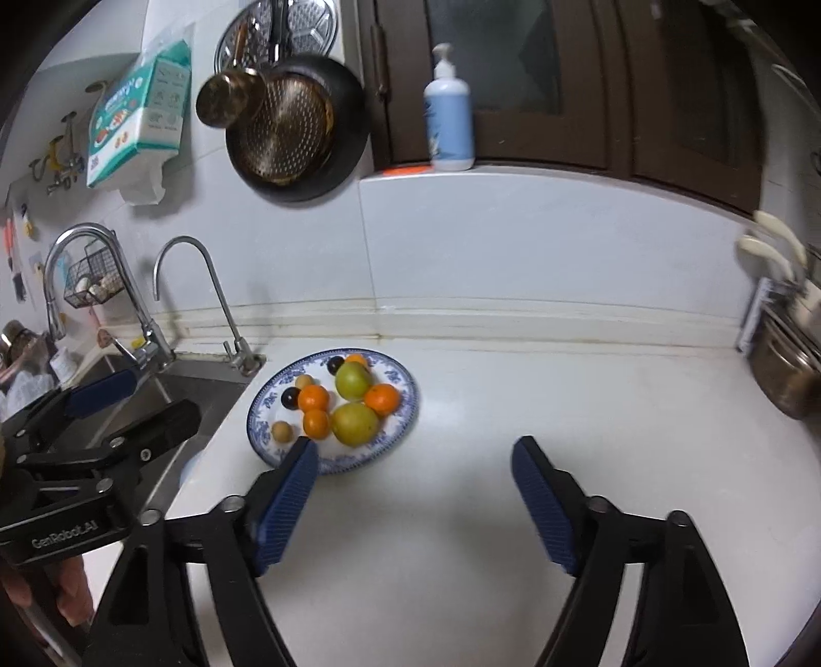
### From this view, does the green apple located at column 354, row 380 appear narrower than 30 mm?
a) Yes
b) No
b

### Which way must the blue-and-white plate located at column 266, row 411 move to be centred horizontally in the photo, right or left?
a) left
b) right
b

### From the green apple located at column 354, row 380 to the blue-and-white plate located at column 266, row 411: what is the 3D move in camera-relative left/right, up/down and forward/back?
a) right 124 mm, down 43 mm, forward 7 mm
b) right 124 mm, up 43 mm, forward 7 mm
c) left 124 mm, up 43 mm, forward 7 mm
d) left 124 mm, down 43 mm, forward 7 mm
d

